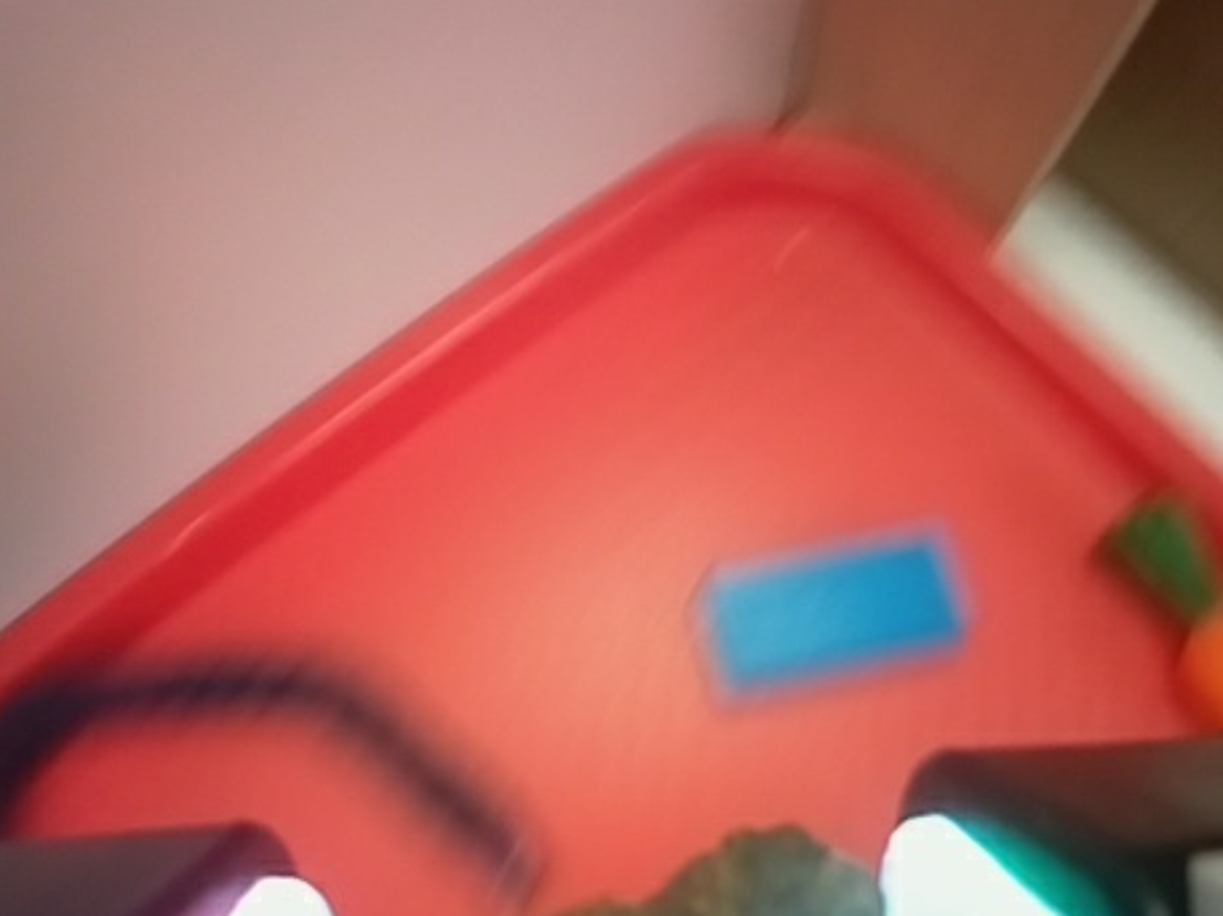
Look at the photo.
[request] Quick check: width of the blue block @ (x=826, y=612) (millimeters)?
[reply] 32mm
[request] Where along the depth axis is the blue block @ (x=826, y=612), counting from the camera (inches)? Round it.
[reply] 9in
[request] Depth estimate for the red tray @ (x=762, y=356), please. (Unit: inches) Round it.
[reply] 10in
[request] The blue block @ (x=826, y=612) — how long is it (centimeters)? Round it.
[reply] 7cm
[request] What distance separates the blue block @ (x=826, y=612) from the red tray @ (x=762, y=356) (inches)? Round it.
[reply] 3in
